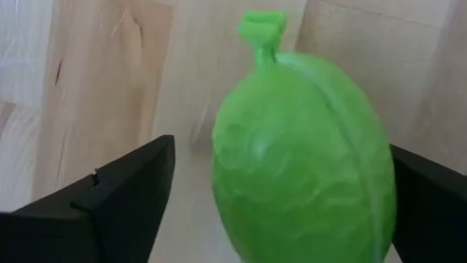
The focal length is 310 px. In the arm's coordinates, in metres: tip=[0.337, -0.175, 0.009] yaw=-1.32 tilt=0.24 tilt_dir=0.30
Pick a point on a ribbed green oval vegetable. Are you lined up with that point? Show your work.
Ribbed green oval vegetable: pixel (306, 185)
Where the gripper would land: (268, 148)
Offset right in the image: about 0.004 m
Offset up in the image: about 0.005 m (as if seen from straight overhead; perspective puts the point's pixel below the landing spot)
Image right, in the arm's axes = (cos(yaw), sin(yaw)) = (cos(-1.32), sin(-1.32)) = (0.248, -0.969)
Image up, in the arm's axes = (-sin(yaw), cos(yaw)) = (0.969, 0.248)
Move = offset right * image right + offset up * image up = 0.004 * (0.248, -0.969) + 0.005 * (0.969, 0.248) = (0.006, -0.003) m
New position = tip + move = (0.337, -0.175) + (0.006, -0.003) = (0.343, -0.178) m
Distance to move = sqrt(0.006^2 + (-0.003)^2) = 0.007 m
Lined up (within 0.02 m)? 0.007 < 0.02, so yes
